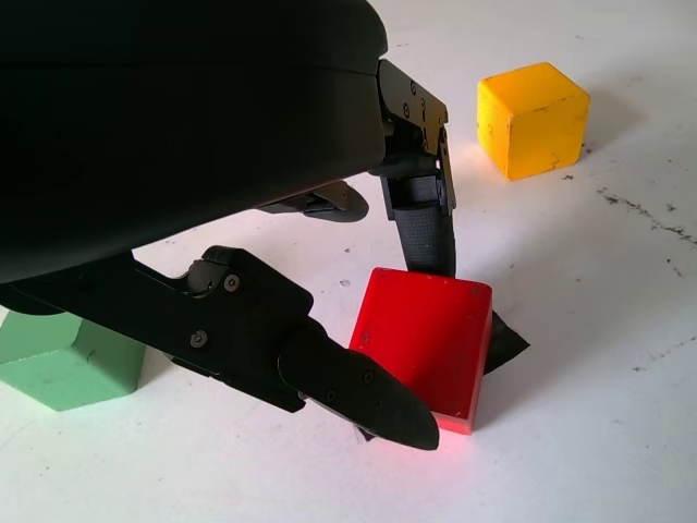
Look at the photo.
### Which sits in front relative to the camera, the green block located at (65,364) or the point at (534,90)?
The green block located at (65,364)

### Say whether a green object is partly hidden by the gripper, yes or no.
Yes, a green block is partly hidden behind the gripper.

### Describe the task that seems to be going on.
A black gripper seems to be picking up or placing a red block on a white surface.

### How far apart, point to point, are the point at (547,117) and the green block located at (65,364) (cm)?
Approximately 24.4 cm

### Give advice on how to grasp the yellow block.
Close the fingers evenly on two opposite flat sides so that it doesn't twist or slip.

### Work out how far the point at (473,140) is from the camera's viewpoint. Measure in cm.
Approximately 25.6 cm

